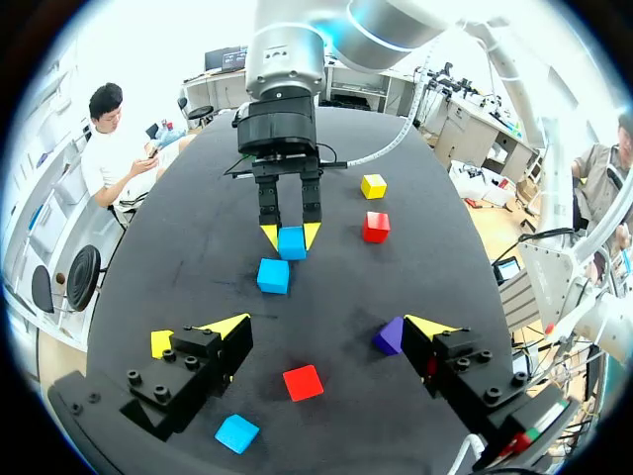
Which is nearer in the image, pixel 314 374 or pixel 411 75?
pixel 314 374

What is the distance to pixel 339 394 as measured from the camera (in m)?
0.174

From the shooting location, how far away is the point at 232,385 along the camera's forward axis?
0.167m

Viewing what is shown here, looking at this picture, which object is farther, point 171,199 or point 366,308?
point 171,199

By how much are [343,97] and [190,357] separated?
2.934 m

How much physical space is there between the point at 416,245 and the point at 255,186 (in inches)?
11.22

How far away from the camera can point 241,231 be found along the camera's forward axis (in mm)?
286

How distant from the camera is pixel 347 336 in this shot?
213 millimetres

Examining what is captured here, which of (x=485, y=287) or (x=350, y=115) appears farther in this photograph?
(x=350, y=115)

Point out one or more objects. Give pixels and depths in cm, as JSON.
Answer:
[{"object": "red cube", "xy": [304, 380], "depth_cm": 15.8}, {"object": "purple cube", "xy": [388, 337], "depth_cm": 18.6}]

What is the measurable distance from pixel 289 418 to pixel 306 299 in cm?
14.0

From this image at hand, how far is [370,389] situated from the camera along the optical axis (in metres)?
0.178

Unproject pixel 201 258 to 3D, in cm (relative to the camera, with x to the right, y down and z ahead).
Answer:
(-17.4, 2.3, 25.3)

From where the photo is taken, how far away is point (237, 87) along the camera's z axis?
2183 mm

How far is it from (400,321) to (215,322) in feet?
0.681

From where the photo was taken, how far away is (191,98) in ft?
6.158

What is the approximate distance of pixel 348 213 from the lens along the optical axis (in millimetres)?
319

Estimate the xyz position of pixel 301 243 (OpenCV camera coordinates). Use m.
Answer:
(-0.029, 0.002, 0.238)
